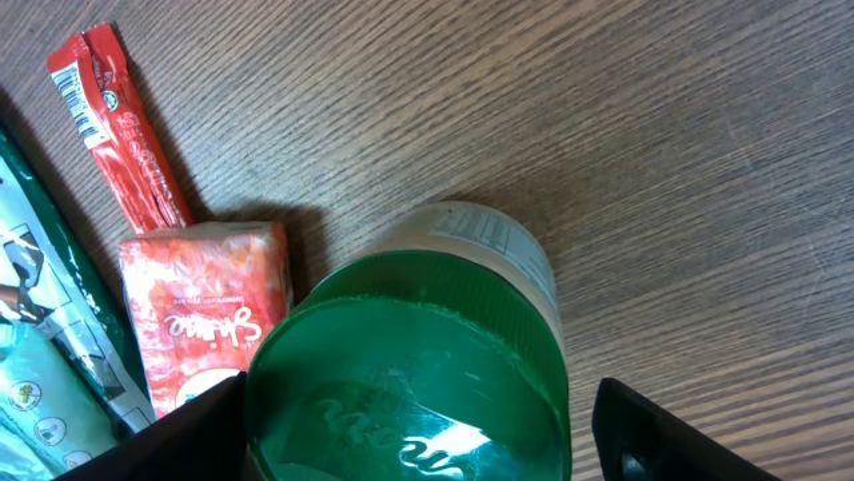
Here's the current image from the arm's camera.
**Question:** Which way would a fan aimed from the green packet seen at (x=55, y=298) at the green-lidded jar seen at (x=407, y=385) push the air, left or right as seen by the camera?
**Answer:** Right

**Question:** Which side of the green packet seen at (x=55, y=298), right or left in the camera view, faces away from the green-lidded jar seen at (x=407, y=385)?
**Answer:** Left

**Question:** Is the sign of range_to(the green-lidded jar seen at (x=407, y=385)) minus range_to(the green packet seen at (x=55, y=298)) positive or negative?
**Answer:** Negative

